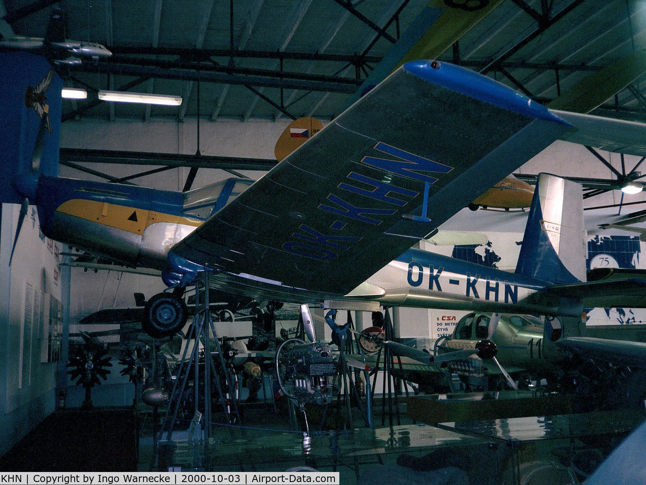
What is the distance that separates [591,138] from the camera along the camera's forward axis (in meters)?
2.50

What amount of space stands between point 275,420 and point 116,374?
21.0ft

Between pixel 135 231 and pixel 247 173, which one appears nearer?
pixel 135 231

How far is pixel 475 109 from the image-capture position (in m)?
2.41

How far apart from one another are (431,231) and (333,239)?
2.46ft

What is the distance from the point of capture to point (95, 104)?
37.0 feet

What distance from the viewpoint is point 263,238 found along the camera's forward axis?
408 cm

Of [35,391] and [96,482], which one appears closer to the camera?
[96,482]

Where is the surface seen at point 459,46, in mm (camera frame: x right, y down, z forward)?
(3042, -4369, 11295)

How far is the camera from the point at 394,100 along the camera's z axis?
2.42 meters

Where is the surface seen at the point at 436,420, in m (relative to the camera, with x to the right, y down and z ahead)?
(1.13, 1.77, 5.04)

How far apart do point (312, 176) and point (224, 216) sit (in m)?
0.95

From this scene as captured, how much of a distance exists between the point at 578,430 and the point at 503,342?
868 centimetres

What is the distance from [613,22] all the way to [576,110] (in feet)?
10.2

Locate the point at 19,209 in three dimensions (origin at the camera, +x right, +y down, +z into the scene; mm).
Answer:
(-3932, -433, 6713)

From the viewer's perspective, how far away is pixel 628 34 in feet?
37.7

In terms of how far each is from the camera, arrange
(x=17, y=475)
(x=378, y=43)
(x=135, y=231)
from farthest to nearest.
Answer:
(x=378, y=43)
(x=135, y=231)
(x=17, y=475)

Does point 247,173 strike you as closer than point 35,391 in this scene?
No

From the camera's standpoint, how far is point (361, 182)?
3.17 m

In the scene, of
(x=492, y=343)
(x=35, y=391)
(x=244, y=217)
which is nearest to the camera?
(x=244, y=217)

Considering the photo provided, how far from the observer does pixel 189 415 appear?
326 inches

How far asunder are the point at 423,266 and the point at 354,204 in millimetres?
2956

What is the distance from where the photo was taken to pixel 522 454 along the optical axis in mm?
1836
